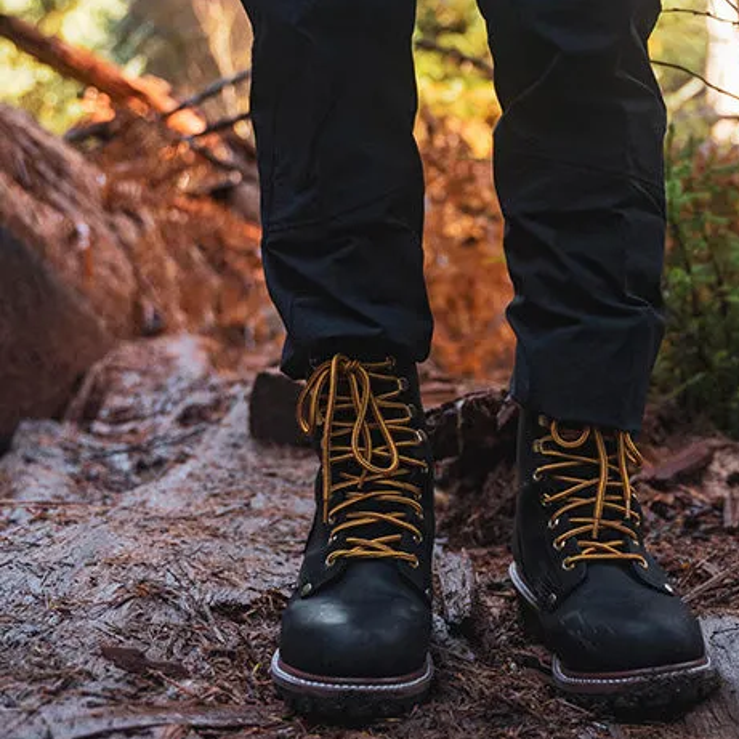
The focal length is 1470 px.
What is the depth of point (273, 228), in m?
1.174
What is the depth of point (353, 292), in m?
1.148
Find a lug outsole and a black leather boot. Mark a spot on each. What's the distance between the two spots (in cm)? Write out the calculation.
Lug outsole: pixel (624, 685), depth ≈ 105.9 cm
Black leather boot: pixel (361, 549), depth ≈ 113.1 cm
Difference across the image ≈ 21.4 cm
Depth difference = 113.1 - 105.9 = 7.2 cm
Total distance = sqrt(difference across the image^2 + depth difference^2) = sqrt(21.4^2 + 7.2^2) = 22.6 cm
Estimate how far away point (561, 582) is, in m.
1.136
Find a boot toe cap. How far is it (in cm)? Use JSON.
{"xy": [625, 630], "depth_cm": 107.5}
